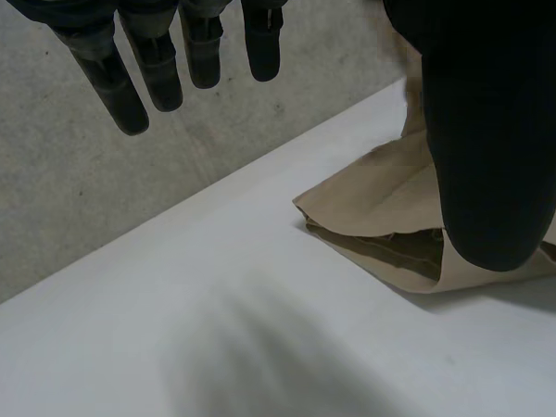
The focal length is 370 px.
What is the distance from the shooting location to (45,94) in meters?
0.582

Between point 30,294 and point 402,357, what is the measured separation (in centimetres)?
60.1

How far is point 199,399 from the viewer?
0.225 m

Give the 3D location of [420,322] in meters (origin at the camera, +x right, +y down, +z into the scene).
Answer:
(0.084, 0.068, 0.214)

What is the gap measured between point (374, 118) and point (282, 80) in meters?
0.226

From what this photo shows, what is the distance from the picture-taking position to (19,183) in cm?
58.4

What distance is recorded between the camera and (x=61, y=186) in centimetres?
61.3

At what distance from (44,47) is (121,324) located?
481mm

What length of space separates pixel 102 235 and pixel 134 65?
0.309m

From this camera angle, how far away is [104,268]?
535 millimetres

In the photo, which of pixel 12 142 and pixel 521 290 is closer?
pixel 521 290

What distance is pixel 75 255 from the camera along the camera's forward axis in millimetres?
638

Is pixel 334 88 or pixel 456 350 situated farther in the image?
pixel 334 88

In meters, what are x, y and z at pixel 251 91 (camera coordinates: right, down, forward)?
(-0.055, -0.241, 0.749)

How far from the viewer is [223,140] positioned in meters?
0.737

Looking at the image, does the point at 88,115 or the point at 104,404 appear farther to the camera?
the point at 88,115

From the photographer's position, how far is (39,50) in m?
0.569

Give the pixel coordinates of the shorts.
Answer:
[385, 206]
